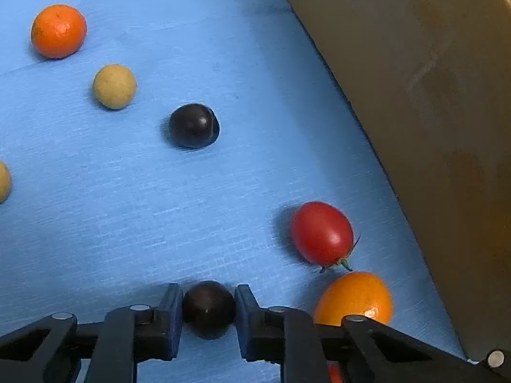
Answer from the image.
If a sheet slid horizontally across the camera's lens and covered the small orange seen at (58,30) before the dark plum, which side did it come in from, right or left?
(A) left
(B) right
A
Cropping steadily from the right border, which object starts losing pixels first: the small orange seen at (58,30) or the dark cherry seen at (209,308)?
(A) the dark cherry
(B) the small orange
A
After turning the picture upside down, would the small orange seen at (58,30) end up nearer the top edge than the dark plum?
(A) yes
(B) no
B
